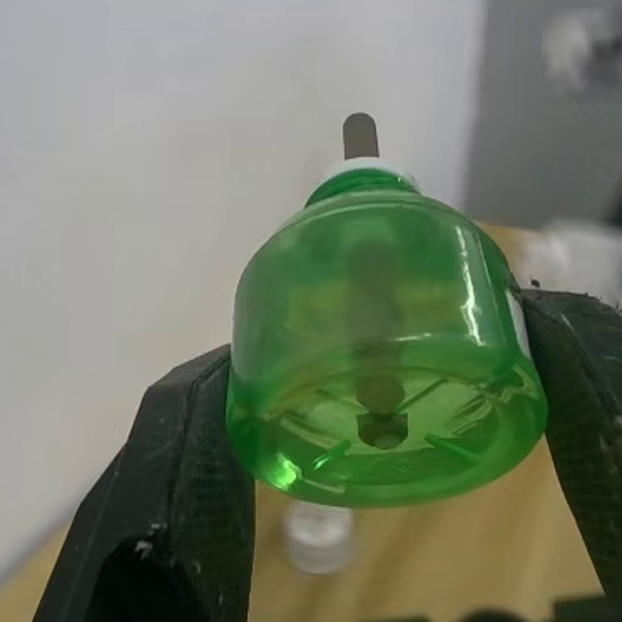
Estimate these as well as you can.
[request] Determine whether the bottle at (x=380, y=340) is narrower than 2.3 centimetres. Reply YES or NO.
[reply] NO
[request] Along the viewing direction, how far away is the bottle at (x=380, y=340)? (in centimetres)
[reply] 7.8 centimetres
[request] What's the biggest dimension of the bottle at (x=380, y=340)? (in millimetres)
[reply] 54 millimetres
